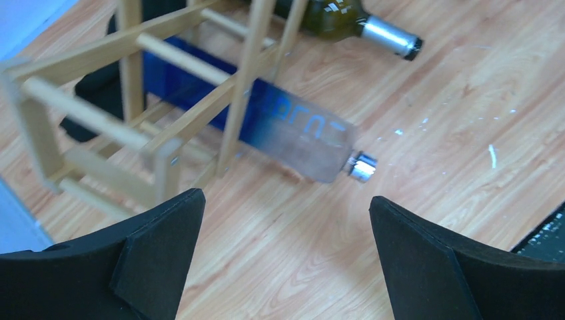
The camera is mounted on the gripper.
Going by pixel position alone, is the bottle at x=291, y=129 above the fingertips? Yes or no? Yes.
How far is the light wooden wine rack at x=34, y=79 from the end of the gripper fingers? My estimate: 19.2cm.
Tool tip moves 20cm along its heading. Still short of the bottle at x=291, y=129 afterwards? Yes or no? no
